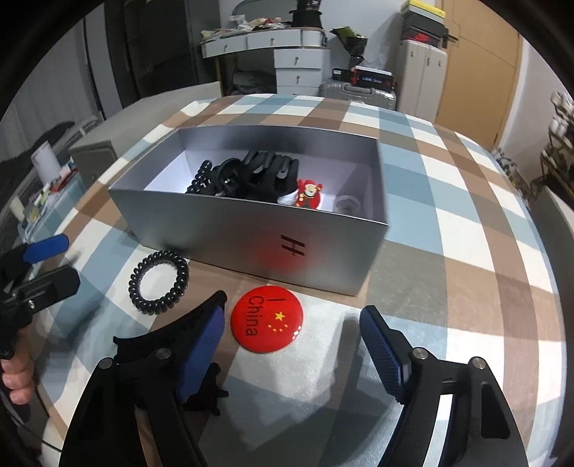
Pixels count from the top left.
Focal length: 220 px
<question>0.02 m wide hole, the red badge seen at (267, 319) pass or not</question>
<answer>no</answer>
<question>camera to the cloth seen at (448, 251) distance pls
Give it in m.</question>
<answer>about 0.155 m</answer>
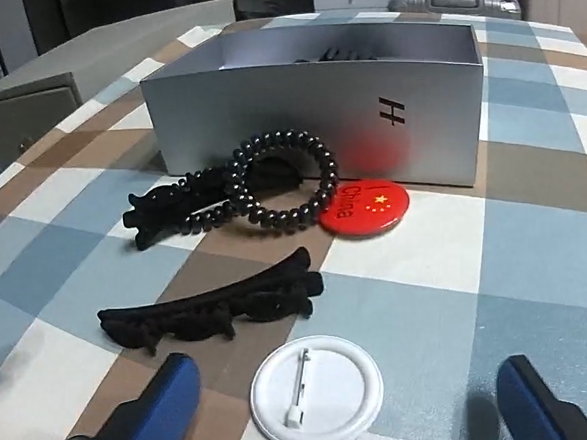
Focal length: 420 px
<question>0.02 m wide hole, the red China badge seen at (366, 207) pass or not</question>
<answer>no</answer>
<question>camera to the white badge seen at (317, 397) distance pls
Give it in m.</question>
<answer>about 0.126 m</answer>
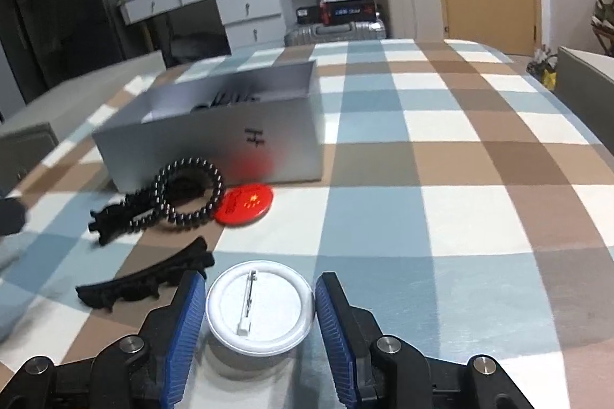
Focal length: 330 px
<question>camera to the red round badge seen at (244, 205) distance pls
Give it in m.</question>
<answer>about 0.220 m</answer>
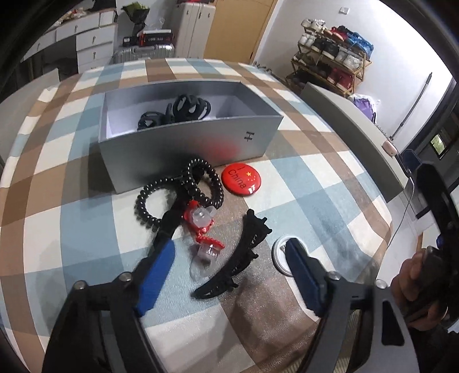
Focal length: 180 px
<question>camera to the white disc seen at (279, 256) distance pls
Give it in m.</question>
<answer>about 0.152 m</answer>
